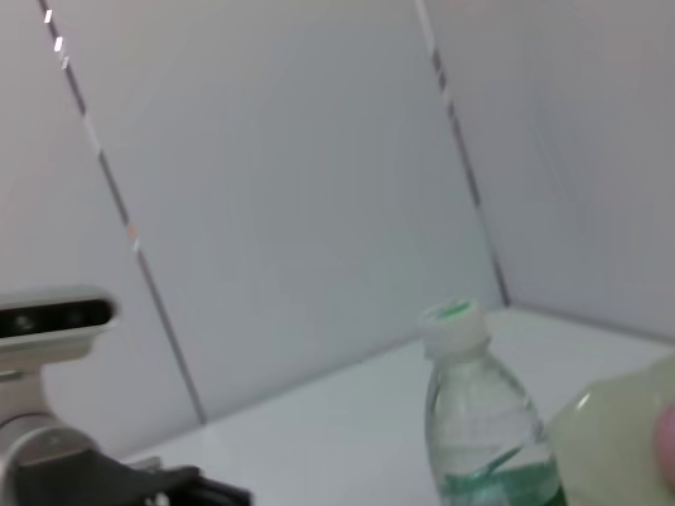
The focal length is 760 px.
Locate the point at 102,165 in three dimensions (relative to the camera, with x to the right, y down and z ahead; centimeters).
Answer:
(-24.9, -9.2, 83.1)

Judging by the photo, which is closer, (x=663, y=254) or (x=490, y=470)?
(x=490, y=470)

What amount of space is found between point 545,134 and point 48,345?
1.720 ft

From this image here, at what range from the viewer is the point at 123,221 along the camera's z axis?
2.762 feet

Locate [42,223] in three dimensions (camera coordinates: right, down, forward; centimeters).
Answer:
(-30.8, -3.0, 82.1)

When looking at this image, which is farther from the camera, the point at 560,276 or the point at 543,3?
the point at 560,276

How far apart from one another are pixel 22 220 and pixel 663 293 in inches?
25.11

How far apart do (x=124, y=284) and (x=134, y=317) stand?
3.8cm

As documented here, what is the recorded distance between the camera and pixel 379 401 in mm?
773

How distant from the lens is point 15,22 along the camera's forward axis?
0.79 meters

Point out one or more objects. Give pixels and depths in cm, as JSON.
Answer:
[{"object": "bottle", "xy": [493, 463], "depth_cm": 34.8}]

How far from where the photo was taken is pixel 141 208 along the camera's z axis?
84.5cm

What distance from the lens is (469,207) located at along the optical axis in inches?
37.32

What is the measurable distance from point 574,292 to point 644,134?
0.24 m

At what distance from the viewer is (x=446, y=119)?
0.93 metres

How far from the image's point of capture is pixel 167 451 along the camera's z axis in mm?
825

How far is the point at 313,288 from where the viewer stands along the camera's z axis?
0.91m

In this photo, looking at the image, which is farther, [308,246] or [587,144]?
[308,246]
